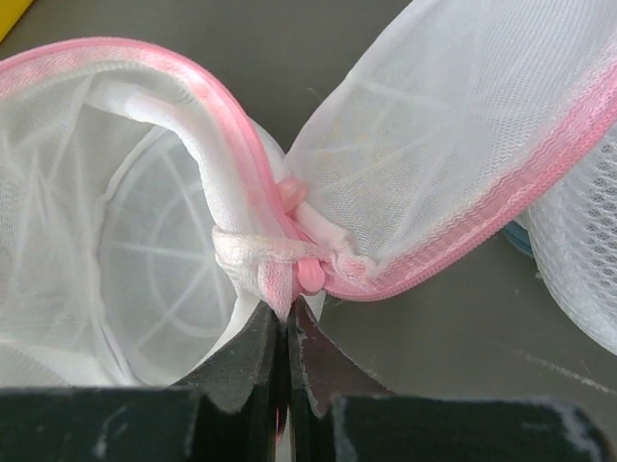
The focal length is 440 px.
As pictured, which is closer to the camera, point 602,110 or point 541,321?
point 602,110

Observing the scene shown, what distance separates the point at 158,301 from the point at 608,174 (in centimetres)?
19.9

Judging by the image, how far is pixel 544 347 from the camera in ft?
0.65

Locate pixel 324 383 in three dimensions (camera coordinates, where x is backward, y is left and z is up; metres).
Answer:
(-0.077, -0.003, -0.027)

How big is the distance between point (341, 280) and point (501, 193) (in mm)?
49

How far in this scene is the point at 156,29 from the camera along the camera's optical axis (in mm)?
297

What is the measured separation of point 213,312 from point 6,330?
91 mm

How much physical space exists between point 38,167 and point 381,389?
0.18 metres

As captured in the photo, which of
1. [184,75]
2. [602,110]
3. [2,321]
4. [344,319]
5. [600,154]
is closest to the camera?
[602,110]

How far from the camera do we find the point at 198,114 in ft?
0.49

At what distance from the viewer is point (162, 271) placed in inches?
9.14

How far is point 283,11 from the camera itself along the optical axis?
0.26 m

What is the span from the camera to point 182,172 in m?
0.23

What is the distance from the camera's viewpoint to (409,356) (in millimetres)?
219

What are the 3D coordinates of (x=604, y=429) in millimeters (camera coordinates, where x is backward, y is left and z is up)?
(-188, -126, -85)

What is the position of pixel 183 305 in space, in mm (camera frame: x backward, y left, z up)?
(-227, 65, -39)

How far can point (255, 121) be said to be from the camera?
263 mm

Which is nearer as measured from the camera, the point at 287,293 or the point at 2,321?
the point at 287,293

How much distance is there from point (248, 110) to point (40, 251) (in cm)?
13.7

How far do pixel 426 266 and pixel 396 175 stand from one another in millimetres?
41

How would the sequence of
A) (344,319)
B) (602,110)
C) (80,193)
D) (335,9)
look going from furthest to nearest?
(335,9)
(344,319)
(80,193)
(602,110)

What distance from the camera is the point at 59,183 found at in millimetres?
198

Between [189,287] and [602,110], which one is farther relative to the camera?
[189,287]
